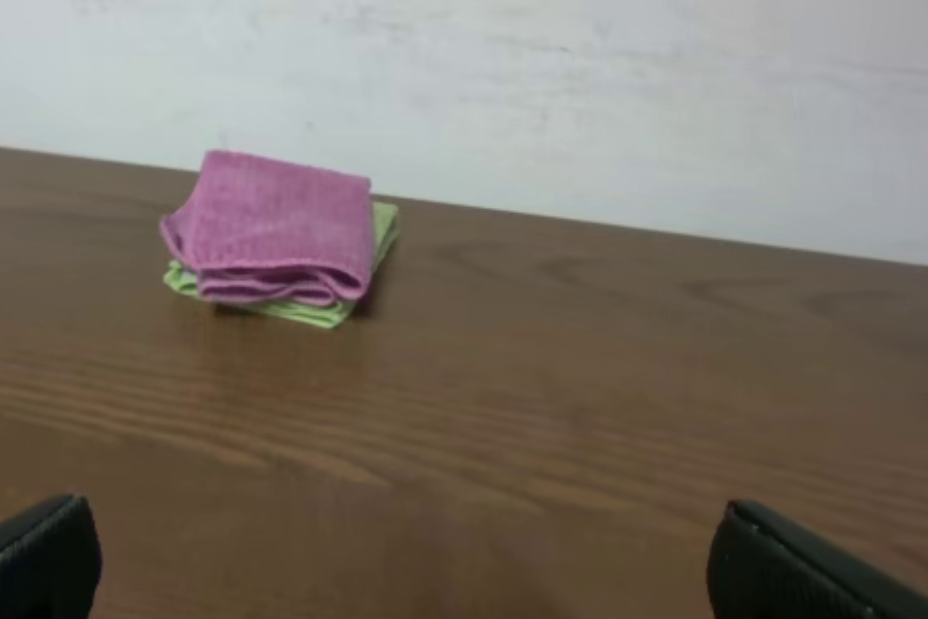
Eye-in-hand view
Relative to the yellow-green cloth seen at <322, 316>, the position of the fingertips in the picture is lower.
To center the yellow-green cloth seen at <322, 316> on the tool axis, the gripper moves 50 mm to the left and 132 mm down.
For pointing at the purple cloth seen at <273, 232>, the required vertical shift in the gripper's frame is down.
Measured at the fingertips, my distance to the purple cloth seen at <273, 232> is 346 mm.
